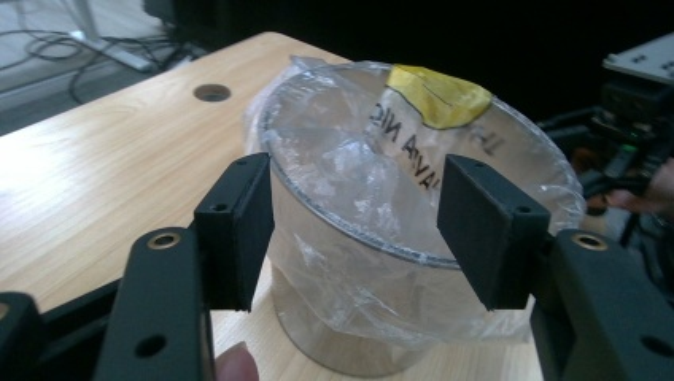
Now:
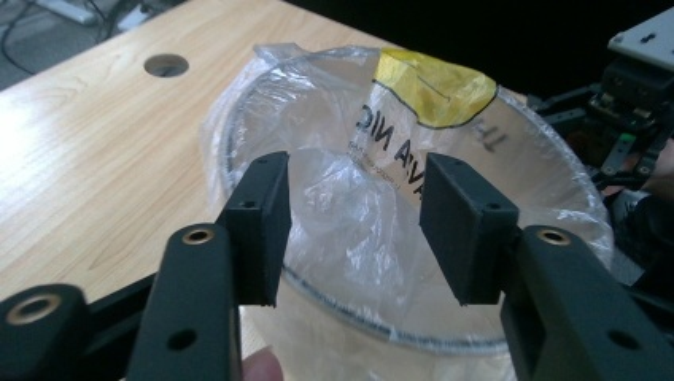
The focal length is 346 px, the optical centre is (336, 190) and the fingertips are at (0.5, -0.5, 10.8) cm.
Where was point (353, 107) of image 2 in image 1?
[368, 108]
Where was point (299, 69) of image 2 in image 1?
[325, 74]
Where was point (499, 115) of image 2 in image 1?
[495, 120]
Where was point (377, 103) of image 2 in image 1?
[388, 103]
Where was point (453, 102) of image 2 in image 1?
[454, 108]
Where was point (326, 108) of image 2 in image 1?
[345, 104]
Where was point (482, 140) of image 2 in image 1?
[482, 144]
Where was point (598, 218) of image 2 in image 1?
[580, 209]
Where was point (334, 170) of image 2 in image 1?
[348, 142]
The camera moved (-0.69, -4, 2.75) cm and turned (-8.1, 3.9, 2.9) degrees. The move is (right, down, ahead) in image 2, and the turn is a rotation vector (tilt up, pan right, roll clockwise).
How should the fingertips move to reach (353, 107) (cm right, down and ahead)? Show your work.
Same point in image 1: (368, 108)
Lens distortion: small
Without the rotation = (368, 108) rotated by (8.1, -3.9, -2.9) degrees = (340, 54)
Disparity in y = 54 − 107 = -53 px
Pixels from centre = 54 − 190 = -136 px
Depth = (focal length × move down − pixels from centre × move ahead) ÷ disparity = (346 × (-4) − (-136) × 2.75) ÷ (-53) = (-1384 − (-374)) ÷ (-53) = -1010 ÷ (-53) = 19.1 cm
Right of the camera = (x − centre x) × depth ÷ focal length = (353 − 336) × 19.1 ÷ 346 = 0.9 cm
Down from the camera = (y − centre y) × depth ÷ focal length = (107 − 190) × 19.1 ÷ 346 = -4.6 cm
From the fingertips = (right, down, depth) − fingertips = (0.9, -4.6, 19.1) − (0.5, -0.5, 10.8) = (0.4, -4.1, 8.3) cm
Between the fingers? no
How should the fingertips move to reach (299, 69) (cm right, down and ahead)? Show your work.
Same point in image 1: (325, 74)
Lens distortion: small
Without the rotation = (325, 74) rotated by (8.1, -3.9, -2.9) degrees = (292, 17)
Disparity in y = 17 − 69 = -52 px
Pixels from centre = 17 − 190 = -173 px
Depth = (focal length × move down − pixels from centre × move ahead) ÷ disparity = (346 × (-4) − (-173) × 2.75) ÷ (-52) = (-1384 − (-475.75)) ÷ (-52) = -908.25 ÷ (-52) = 17.5 cm
Right of the camera = (x − centre x) × depth ÷ focal length = (299 − 336) × 17.5 ÷ 346 = -1.9 cm
Down from the camera = (y − centre y) × depth ÷ focal length = (69 − 190) × 17.5 ÷ 346 = -6.1 cm
From the fingertips = (right, down, depth) − fingertips = (-1.9, -6.1, 17.5) − (0.5, -0.5, 10.8) = (-2.4, -5.6, 6.7) cm
Between the fingers? no
